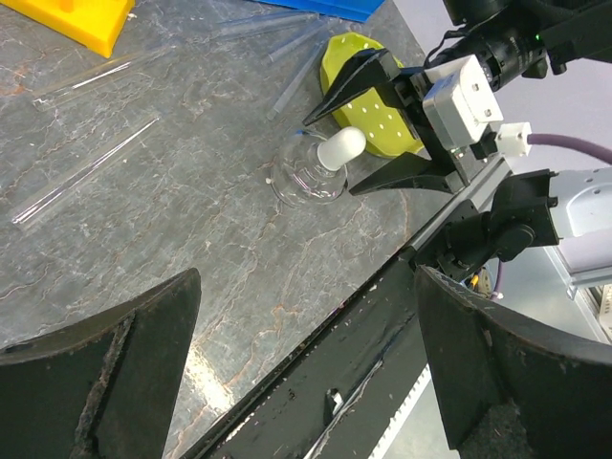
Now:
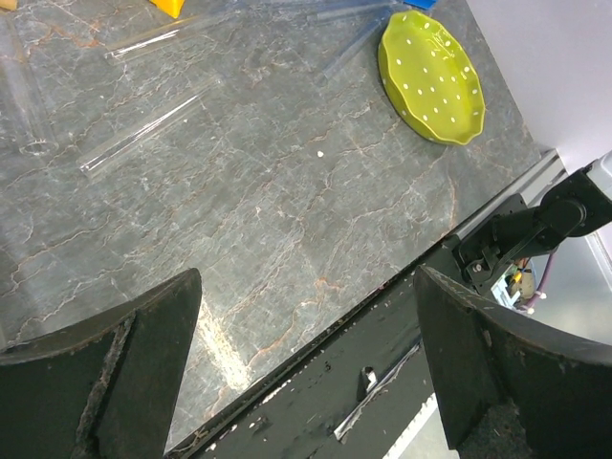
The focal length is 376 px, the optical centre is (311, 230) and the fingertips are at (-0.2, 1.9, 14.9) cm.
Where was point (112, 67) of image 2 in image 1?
[41, 113]
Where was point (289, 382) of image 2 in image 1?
[252, 416]
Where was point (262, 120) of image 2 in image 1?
[206, 152]
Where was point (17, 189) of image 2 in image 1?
out of view
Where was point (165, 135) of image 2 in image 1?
[104, 177]
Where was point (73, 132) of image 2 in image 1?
[1, 184]
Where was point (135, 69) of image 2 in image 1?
[67, 113]
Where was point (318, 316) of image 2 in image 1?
[278, 344]
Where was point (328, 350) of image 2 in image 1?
[291, 377]
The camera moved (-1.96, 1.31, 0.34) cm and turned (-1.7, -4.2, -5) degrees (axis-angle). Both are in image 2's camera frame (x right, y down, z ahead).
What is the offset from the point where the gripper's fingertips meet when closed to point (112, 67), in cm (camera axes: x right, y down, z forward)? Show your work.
Match in image 1: (41, 113)
Lens distortion: small
Corrected for the turn = (41, 113) rotated by (1.7, 4.2, 5) degrees = (89, 85)
Shift in x = 89 - 112 = -23 px
Pixels from centre = 89 - 311 = -222 px
Depth = (focal length × move right - pixels from centre × move ahead) / shift = (376 × (-1.96) - (-222) × 0.34) / (-23) = (-736.96 - (-75.48)) / (-23) = -661.48 / (-23) = 28.8 cm
Right of the camera ≈ -15.5 cm
Down from the camera ≈ -12.7 cm
From the fingertips = (right, down, depth) - fingertips = (-15.5, -12.7, 28.8) - (-0.2, 1.9, 14.9) = (-15.3, -14.6, 13.9) cm
If I closed now, would that point be between the fingertips? no
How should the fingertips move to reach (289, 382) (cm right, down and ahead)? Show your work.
Match in image 1: (252, 416)
Lens distortion: small
Corrected for the turn = (252, 416) rotated by (1.7, 4.2, 5) degrees = (265, 396)
Shift in x = 265 - 289 = -24 px
Pixels from centre = 265 - 311 = -46 px
Depth = (focal length × move right - pixels from centre × move ahead) / shift = (376 × (-1.96) - (-46) × 0.34) / (-24) = (-736.96 - (-15.64)) / (-24) = -721.32 / (-24) = 30.1 cm
Right of the camera = (x - centre x) × depth / focal length = (289 - 311) × 30.1 / 376 = -1.8 cm
Down from the camera = (y - centre y) × depth / focal length = (382 - 230) × 30.1 / 376 = 12.2 cm
From the fingertips = (right, down, depth) - fingertips = (-1.8, 12.2, 30.1) - (-0.2, 1.9, 14.9) = (-1.6, 10.3, 15.2) cm
If I closed now, would that point be between the fingertips? no
